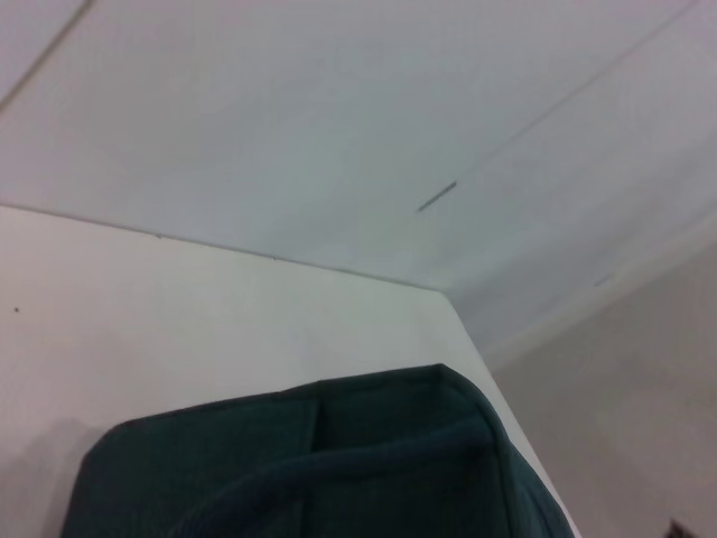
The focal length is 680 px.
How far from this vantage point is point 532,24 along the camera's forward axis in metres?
0.445

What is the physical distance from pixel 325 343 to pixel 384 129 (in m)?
0.195

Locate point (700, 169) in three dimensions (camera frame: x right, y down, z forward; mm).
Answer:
(450, -132, 888)

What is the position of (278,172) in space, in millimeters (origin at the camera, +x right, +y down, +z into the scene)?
(-51, -69, 473)

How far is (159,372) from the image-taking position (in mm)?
409

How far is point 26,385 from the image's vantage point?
33.4 centimetres

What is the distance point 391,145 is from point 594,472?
1257 mm

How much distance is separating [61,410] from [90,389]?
23 millimetres

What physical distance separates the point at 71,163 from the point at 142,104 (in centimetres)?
5.5

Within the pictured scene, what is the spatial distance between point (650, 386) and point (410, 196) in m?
1.105

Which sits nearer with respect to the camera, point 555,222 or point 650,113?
point 650,113

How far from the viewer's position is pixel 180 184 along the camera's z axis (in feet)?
1.437

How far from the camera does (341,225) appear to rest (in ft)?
1.931

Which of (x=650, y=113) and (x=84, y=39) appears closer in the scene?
(x=84, y=39)

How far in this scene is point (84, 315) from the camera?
38.7 cm

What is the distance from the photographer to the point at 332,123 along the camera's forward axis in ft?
1.474

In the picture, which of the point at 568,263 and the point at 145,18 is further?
the point at 568,263

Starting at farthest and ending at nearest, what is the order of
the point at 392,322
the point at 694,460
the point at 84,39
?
1. the point at 694,460
2. the point at 392,322
3. the point at 84,39

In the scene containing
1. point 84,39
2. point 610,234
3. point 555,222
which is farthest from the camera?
point 610,234

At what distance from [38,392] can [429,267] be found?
20.18 inches

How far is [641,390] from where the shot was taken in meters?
1.486

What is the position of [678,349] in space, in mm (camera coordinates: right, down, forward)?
(690, 163, 1455)

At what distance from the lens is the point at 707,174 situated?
0.916 m
